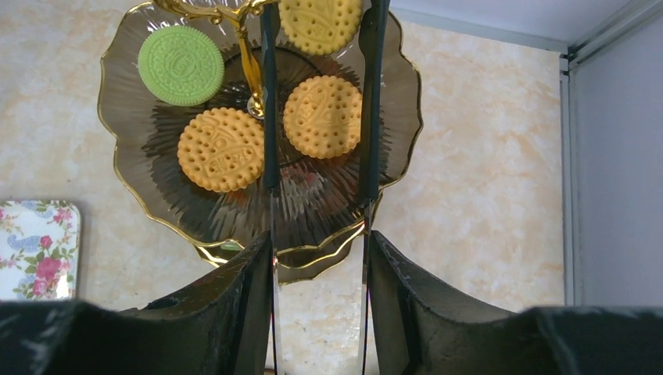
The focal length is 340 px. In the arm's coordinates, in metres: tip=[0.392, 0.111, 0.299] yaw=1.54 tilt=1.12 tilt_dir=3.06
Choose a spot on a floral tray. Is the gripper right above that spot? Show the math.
Floral tray: at (40, 223)
Spot straight below the gripper: (317, 242)
Offset right in the picture ≈ -0.304 m
Offset up in the picture ≈ 0.041 m
Picture right, in the arm's axes = (cos(yaw), sin(yaw)) = (cos(1.54), sin(1.54)) = (0.031, 1.000)
Picture up, in the arm's axes = (-sin(yaw), cos(yaw)) = (-1.000, 0.031)
Move = offset right × picture right + offset up × picture up = -0.304 × (0.031, 1.000) + 0.041 × (-1.000, 0.031) = (-0.050, -0.303) m
Goal = tip + move = (0.392, 0.111) + (-0.050, -0.303) = (0.342, -0.192) m
Distance to move = √((-0.050)² + (-0.303)²) = 0.307 m
Lined up (within 0.02 m)? 0.307 ≥ 0.02, so no
